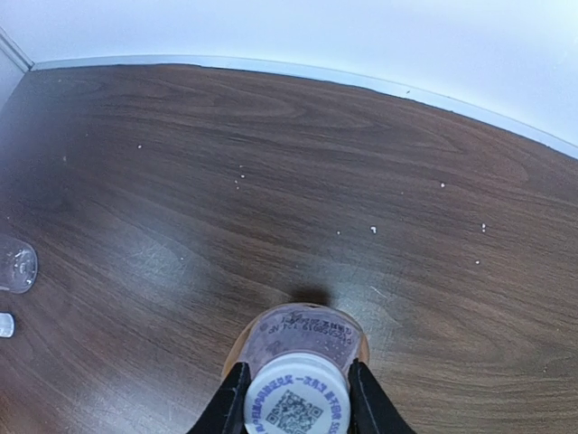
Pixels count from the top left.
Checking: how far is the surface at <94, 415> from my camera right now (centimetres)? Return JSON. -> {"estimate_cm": 23.0}
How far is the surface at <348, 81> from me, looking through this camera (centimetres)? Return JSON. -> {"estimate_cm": 33.1}
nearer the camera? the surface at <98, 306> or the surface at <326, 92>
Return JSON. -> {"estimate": "surface at <98, 306>"}
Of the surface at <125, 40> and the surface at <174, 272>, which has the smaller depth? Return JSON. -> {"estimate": "surface at <174, 272>"}
